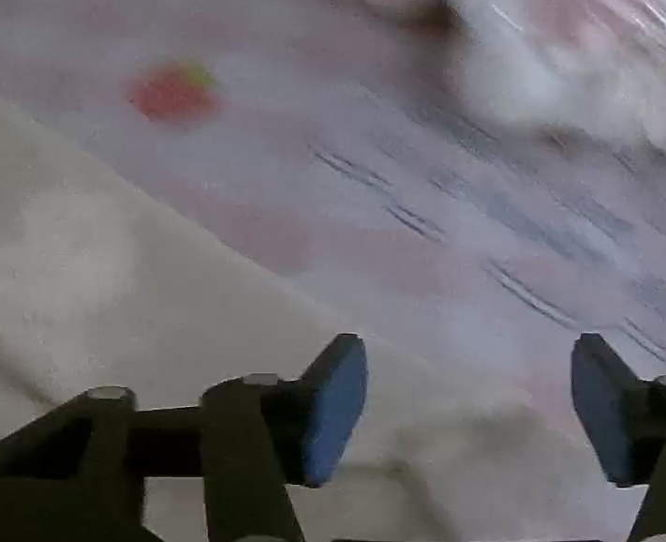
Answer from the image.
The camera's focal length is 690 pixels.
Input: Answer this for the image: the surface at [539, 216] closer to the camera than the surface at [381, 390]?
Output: no
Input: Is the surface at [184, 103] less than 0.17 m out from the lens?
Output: no
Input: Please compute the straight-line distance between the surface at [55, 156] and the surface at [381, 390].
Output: roughly 0.149 m
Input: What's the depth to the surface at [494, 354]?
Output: roughly 0.232 m
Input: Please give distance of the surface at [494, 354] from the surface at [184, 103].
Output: roughly 0.158 m
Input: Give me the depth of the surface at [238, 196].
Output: roughly 0.257 m
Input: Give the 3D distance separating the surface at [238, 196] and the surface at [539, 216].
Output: roughly 0.119 m
